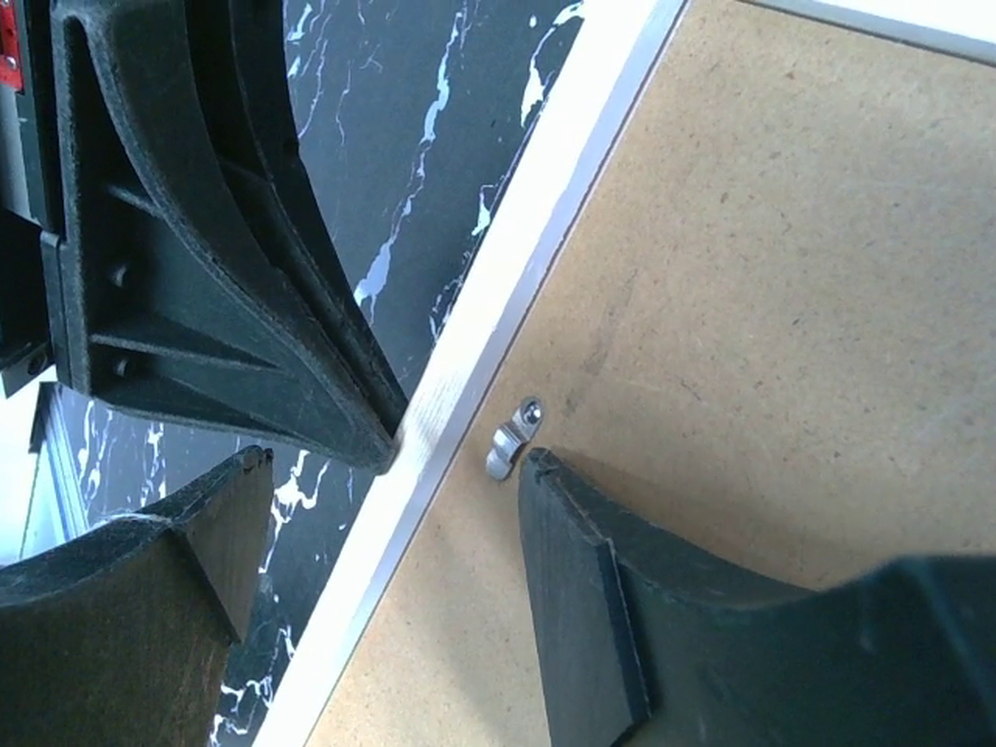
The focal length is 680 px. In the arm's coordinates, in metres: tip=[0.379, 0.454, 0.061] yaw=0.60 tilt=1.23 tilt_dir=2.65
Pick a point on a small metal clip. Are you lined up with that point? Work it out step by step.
Small metal clip: pixel (514, 434)
Going straight down, the gripper lands at: (485, 459)
Gap right in the picture ≈ 0.010 m
Gap up in the picture ≈ 0.005 m
Picture right, in the arm's axes = (cos(yaw), sin(yaw)) = (cos(0.60), sin(0.60)) = (0.825, 0.565)
Picture up, in the arm's axes = (-sin(yaw), cos(yaw)) = (-0.565, 0.825)
Move = gap right · picture right + gap up · picture up = 0.010 · (0.825, 0.565) + 0.005 · (-0.565, 0.825) = (0.005, 0.010) m
Target = tip + move = (0.379, 0.454) + (0.005, 0.010) = (0.384, 0.464) m
Distance to move = √(0.005² + 0.010²) = 0.011 m
Lined up (within 0.02 m)? 0.011 < 0.02, so yes
